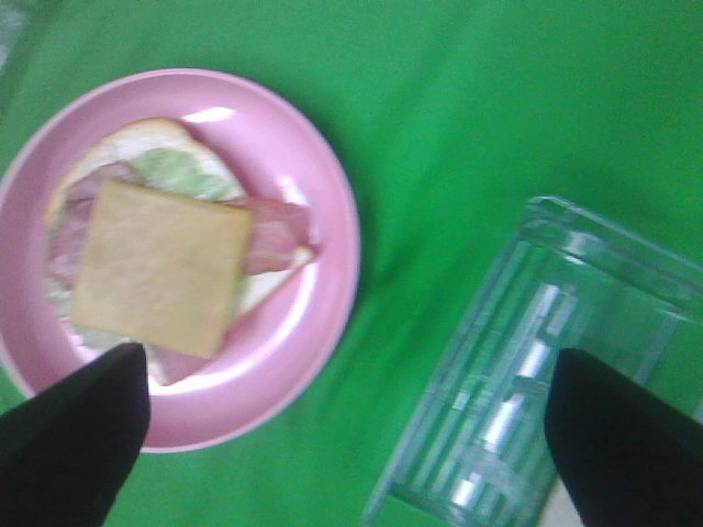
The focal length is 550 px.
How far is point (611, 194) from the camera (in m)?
0.326
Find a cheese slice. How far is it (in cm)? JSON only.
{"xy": [165, 253], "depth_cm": 30.0}
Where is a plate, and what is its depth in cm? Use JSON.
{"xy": [281, 159], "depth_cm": 32.3}
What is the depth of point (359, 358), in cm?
32.9
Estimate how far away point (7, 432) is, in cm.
8.0
